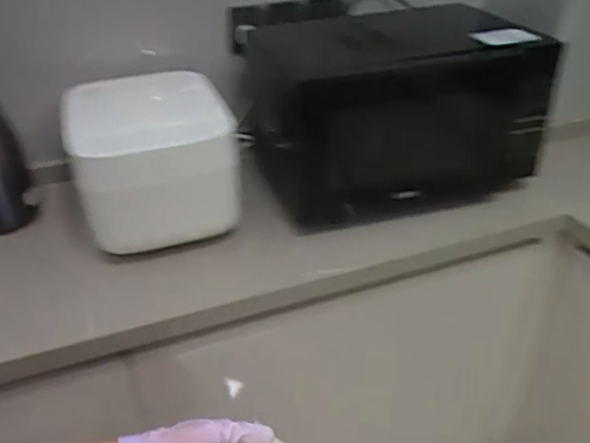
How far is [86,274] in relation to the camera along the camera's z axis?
39.54 inches

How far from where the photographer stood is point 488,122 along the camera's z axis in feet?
3.258

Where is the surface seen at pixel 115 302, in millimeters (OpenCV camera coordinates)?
(-312, 140, 1002)

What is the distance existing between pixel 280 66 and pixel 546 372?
2.704ft

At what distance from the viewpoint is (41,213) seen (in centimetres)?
100.8

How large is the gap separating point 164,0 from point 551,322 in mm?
1056

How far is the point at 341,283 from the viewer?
88.6 centimetres

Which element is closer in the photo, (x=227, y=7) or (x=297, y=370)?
(x=227, y=7)

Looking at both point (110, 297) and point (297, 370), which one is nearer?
point (110, 297)

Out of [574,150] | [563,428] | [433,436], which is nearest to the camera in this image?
[574,150]

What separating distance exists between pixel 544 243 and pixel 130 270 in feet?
2.390

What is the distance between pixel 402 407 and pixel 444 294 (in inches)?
14.77

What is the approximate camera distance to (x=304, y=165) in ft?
3.737

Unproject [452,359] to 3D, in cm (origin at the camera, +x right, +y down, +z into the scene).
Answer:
(35.8, 31.4, 131.3)

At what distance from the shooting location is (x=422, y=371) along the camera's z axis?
135.8 centimetres

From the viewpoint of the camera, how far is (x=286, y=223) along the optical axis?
1.029 m

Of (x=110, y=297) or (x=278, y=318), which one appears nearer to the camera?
(x=110, y=297)

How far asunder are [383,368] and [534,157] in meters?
0.645

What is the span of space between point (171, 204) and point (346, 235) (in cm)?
30.1

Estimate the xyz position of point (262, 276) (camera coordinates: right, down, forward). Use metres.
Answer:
(-0.058, 0.098, 1.033)

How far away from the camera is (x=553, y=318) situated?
111.9 cm

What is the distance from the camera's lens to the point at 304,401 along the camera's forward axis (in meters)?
1.500

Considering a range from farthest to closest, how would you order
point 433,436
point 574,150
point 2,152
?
point 433,436
point 574,150
point 2,152
